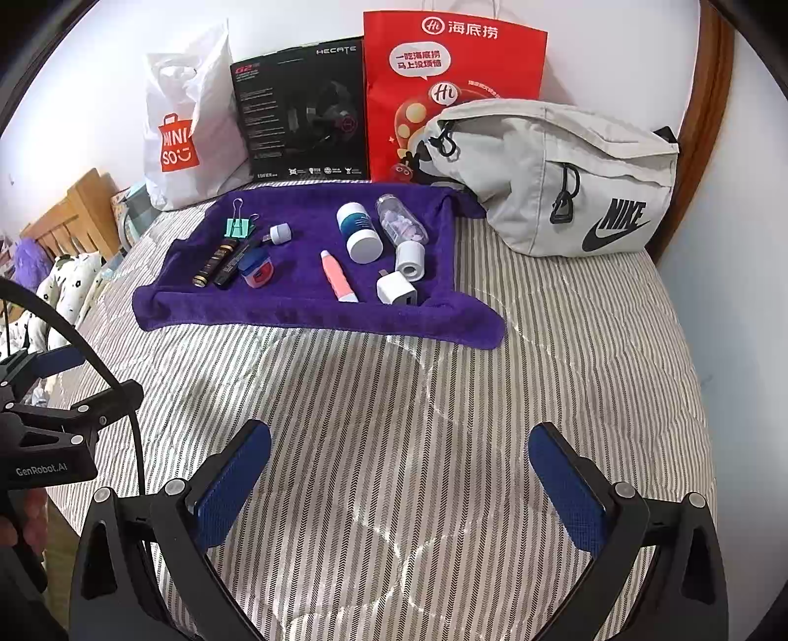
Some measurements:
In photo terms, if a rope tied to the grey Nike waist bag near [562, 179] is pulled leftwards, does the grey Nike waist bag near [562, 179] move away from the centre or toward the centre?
toward the centre

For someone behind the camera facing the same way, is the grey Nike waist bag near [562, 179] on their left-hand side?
no

